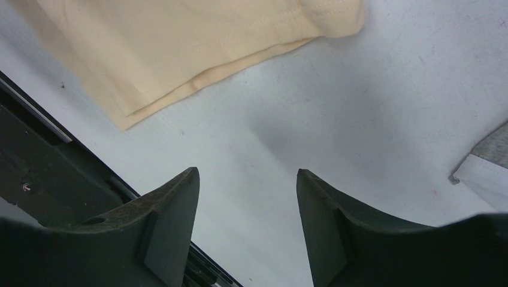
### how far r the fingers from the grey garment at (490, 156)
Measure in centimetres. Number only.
15.9

